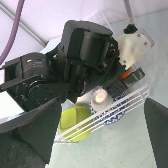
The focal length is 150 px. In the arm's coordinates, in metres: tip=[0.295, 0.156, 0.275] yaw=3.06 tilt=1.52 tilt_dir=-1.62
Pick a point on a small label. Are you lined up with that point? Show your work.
Small label: at (29, 61)
Going straight down, the gripper lands at: (160, 151)
Error right in the picture ≈ -0.107 m
Error up in the picture ≈ 0.081 m
Picture right, in the arm's axes = (cos(yaw), sin(yaw)) = (cos(3.06), sin(3.06)) = (-0.997, 0.082)
Picture up, in the arm's axes = (-sin(yaw), cos(yaw)) = (-0.082, -0.997)
Move = error right × picture right + error up × picture up = -0.107 × (-0.997, 0.082) + 0.081 × (-0.082, -0.997) = (0.100, -0.090) m
New position = tip + move = (0.295, 0.156) + (0.100, -0.090) = (0.395, 0.066) m
Length of the move = √(0.100² + (-0.090)²) = 0.135 m
Lined up (within 0.02 m)? 0.135 ≥ 0.02, so no
